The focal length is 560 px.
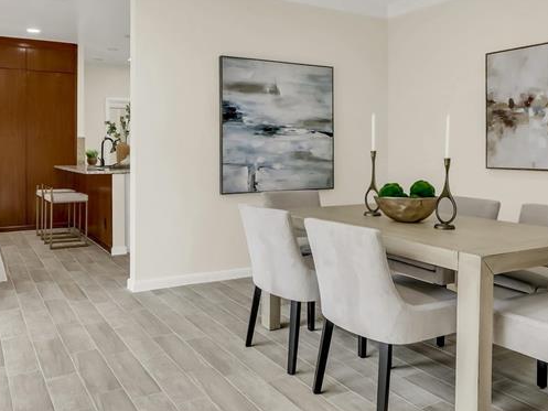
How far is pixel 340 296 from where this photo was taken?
237 cm

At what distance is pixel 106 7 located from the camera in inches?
228

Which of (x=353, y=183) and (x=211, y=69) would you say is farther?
(x=353, y=183)

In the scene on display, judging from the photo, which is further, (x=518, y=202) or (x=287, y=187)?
(x=287, y=187)

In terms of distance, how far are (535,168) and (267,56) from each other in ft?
7.98

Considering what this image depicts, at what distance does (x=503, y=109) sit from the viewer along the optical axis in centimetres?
429

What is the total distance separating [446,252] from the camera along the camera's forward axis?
7.15 ft

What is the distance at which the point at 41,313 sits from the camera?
3.96m

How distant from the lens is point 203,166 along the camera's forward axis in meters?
4.76

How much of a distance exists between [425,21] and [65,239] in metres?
4.81

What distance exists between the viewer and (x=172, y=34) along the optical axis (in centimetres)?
447

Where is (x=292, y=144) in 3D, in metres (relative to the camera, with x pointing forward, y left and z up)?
(5.12, -0.18, 0.57)

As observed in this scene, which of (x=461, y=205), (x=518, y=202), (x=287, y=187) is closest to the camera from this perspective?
(x=461, y=205)

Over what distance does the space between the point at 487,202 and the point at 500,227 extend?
2.40 ft

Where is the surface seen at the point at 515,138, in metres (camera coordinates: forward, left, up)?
(4.21, -1.87, 0.53)

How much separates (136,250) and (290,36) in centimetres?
234

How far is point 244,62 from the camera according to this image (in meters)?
4.80

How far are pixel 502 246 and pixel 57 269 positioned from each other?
428 centimetres

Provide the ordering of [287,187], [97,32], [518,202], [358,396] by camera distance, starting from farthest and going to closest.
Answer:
[97,32] > [287,187] > [518,202] > [358,396]

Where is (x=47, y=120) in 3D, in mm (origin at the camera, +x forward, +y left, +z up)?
(7980, 3180, 1220)

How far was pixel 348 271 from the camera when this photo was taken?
2274 mm

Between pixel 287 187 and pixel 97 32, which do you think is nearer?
pixel 287 187

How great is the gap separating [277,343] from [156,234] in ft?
5.62
